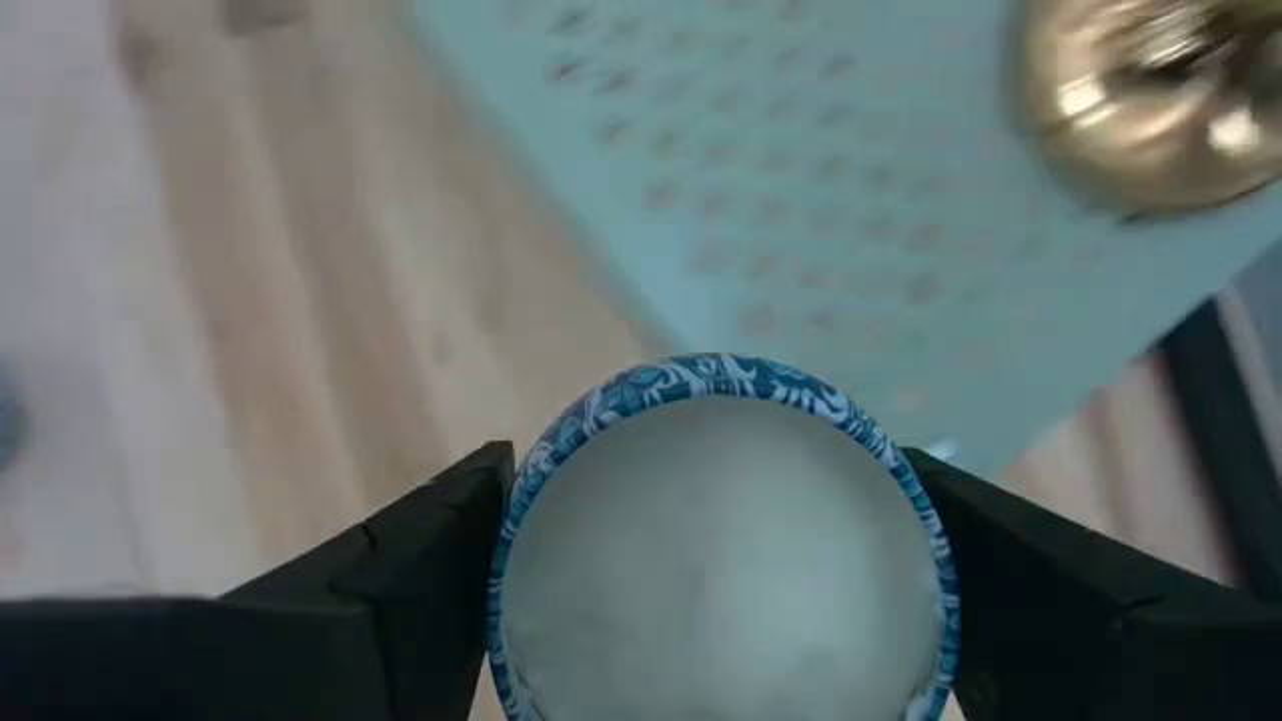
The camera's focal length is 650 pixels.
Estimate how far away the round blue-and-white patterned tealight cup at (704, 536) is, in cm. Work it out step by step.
Physical size ≈ 5.4 cm
Endpoints: (499, 536), (944, 536)
Size in the image = 944 - 499 = 445 px
Depth = focal length * physical size / size in the image = 650 * 5.4 / 445 = 7.9 cm
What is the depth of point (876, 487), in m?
0.079
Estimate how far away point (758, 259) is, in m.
0.134
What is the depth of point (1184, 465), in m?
0.298
